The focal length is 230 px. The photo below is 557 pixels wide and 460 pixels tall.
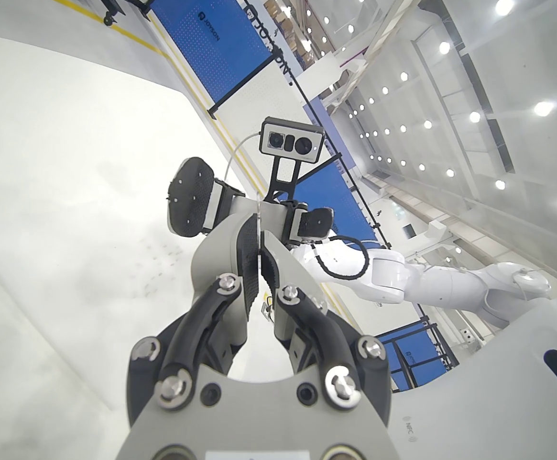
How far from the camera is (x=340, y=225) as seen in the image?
3374 mm

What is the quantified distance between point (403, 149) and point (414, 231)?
2364 mm

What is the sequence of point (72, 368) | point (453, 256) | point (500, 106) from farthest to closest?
point (453, 256)
point (500, 106)
point (72, 368)

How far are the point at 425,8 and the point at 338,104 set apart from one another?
2.964m

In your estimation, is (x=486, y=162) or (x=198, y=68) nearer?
(x=198, y=68)

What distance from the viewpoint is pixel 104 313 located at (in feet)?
0.731

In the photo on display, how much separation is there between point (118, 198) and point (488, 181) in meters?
6.610

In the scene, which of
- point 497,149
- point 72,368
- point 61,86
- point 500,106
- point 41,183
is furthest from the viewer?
point 497,149

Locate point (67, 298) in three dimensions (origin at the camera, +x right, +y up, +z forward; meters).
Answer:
(-0.201, -0.066, 0.197)

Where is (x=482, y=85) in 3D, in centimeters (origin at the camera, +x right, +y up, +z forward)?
(352.8, 249.9, 387.0)

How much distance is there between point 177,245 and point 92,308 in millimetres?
165

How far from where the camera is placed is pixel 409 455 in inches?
12.83

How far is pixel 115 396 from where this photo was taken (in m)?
0.196

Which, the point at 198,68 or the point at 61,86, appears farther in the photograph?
the point at 198,68

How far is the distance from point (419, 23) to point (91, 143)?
6208 mm

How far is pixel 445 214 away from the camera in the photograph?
584.5 centimetres

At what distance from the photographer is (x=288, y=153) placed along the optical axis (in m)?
0.255

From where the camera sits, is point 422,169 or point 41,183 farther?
point 422,169

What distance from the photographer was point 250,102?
2878mm

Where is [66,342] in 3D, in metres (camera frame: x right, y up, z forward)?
(-0.190, -0.101, 0.181)

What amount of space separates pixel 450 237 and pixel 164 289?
6.718 metres

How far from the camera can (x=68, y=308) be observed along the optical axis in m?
0.195

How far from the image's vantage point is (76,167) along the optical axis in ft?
0.867
